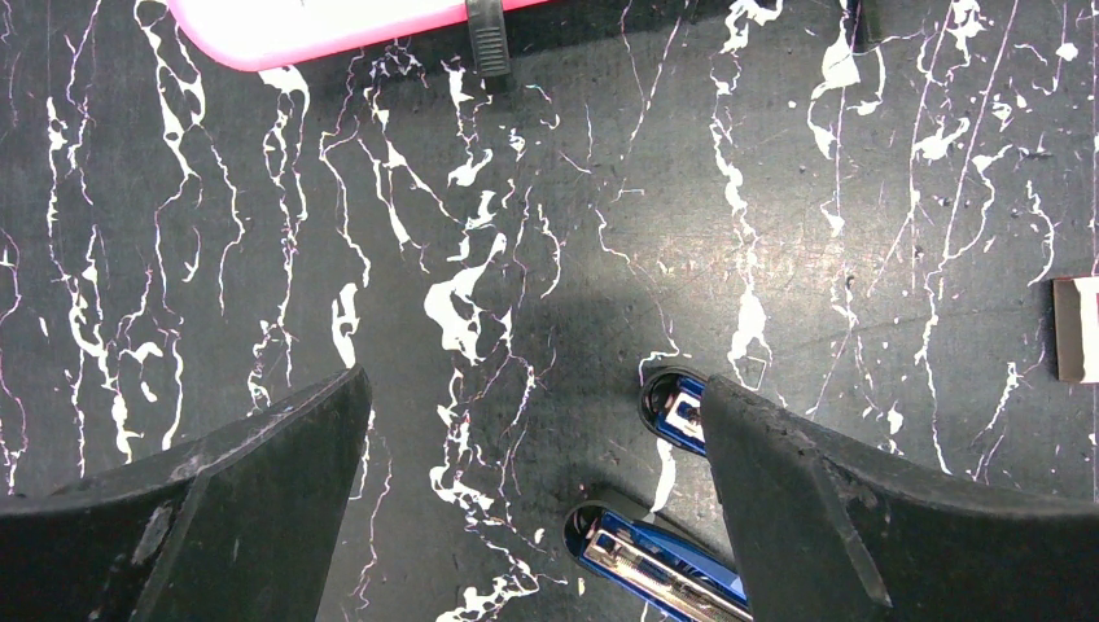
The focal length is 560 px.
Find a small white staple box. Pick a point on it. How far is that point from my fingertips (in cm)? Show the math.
Where the fingertips would meet: at (530, 383), depth ≈ 14.9 cm
Small white staple box: at (1073, 290), depth ≈ 20.2 cm
Ahead = object depth - fingertip depth = 20.2 - 14.9 = 5.3 cm
Right of the fingertips ≈ 19.8 cm
Down from the fingertips ≈ -2.7 cm
Distance = √(ahead² + right² + down²) = √(5.3² + 19.8² + (-2.7)²) = 20.7 cm
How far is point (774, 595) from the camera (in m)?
0.102
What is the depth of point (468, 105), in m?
0.247
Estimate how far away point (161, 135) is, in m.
0.271
